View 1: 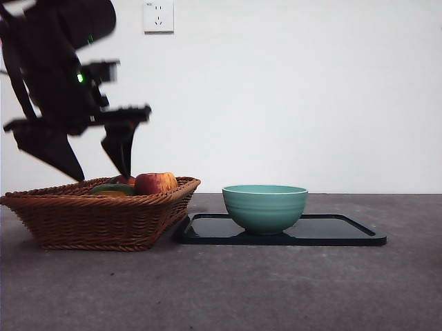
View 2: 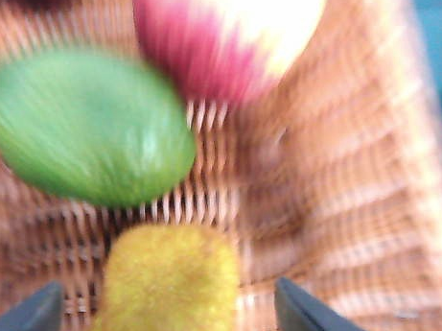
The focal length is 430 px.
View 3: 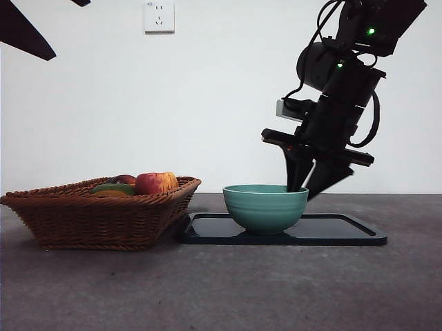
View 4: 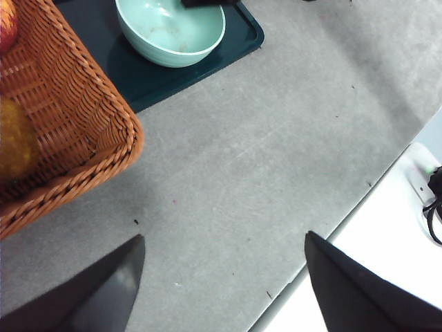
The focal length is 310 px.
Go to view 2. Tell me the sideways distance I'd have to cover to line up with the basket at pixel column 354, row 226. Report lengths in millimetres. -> Estimate: 72 millimetres right.
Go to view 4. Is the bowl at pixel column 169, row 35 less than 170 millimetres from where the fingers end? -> Nope
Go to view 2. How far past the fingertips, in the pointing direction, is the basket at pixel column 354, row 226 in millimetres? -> About 51 millimetres along the axis.
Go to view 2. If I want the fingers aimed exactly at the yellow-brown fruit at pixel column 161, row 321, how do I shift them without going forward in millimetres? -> Just 4 millimetres left and 19 millimetres down.
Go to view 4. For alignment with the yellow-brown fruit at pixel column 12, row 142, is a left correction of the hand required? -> Yep
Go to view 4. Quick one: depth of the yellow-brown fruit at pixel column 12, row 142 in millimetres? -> Somewhere near 240 millimetres.
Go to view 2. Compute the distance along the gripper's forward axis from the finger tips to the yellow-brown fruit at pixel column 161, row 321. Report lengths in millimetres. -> That'd be 11 millimetres.
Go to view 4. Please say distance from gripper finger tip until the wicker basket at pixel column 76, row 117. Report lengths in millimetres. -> Approximately 245 millimetres.
